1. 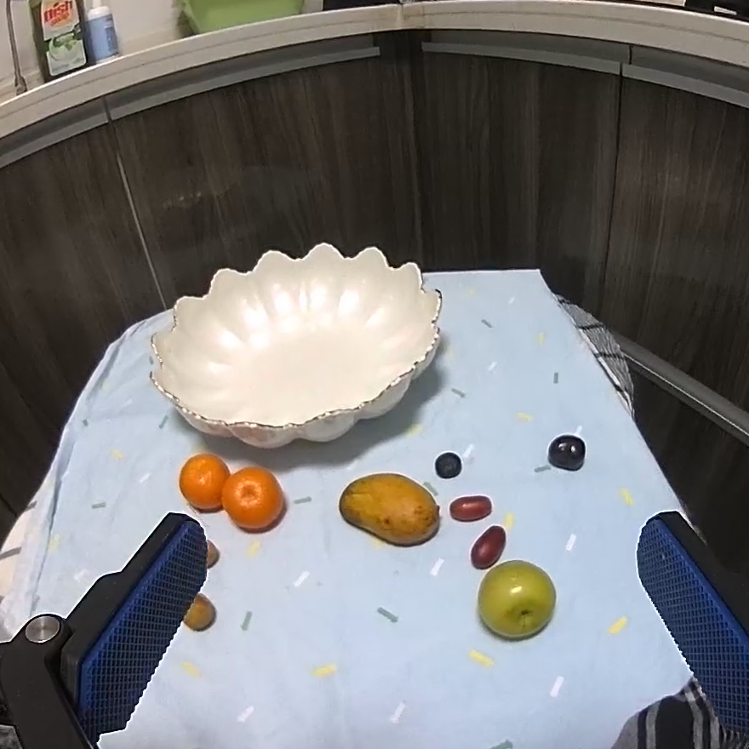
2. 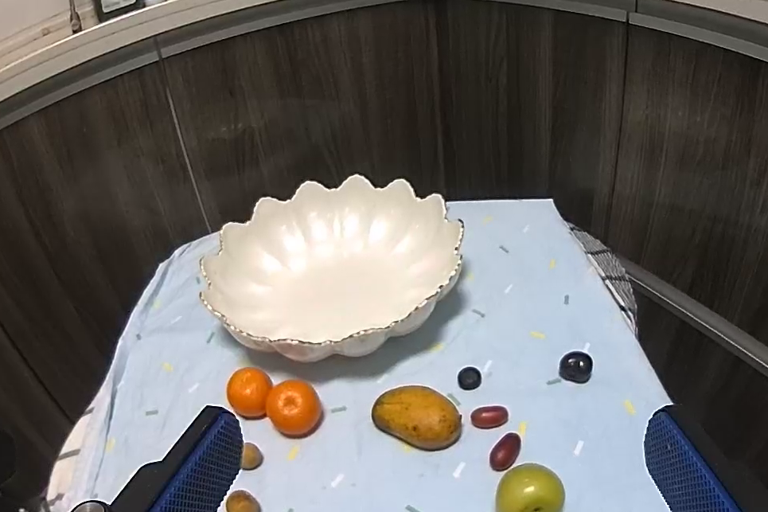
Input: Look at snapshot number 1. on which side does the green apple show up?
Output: Right
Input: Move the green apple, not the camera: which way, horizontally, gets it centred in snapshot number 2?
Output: Left
